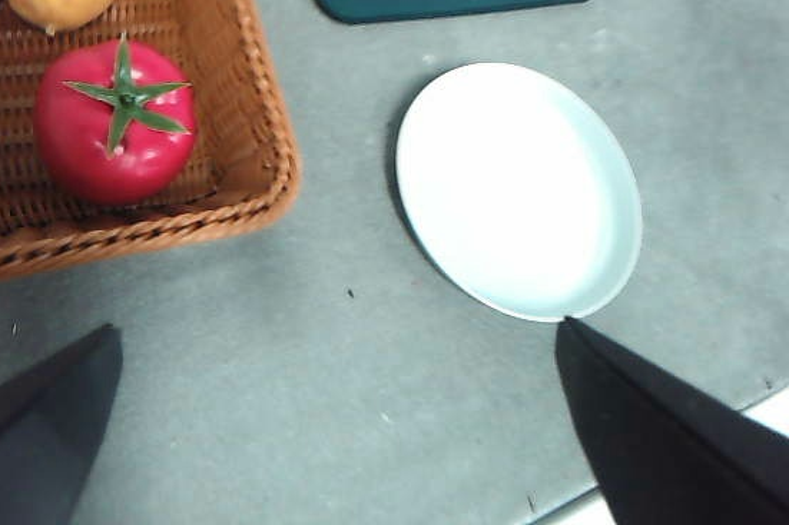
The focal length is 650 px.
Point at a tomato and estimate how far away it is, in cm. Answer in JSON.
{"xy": [116, 130], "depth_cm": 29.9}
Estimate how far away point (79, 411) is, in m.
0.105
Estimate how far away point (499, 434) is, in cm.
39.1
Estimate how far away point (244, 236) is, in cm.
38.3
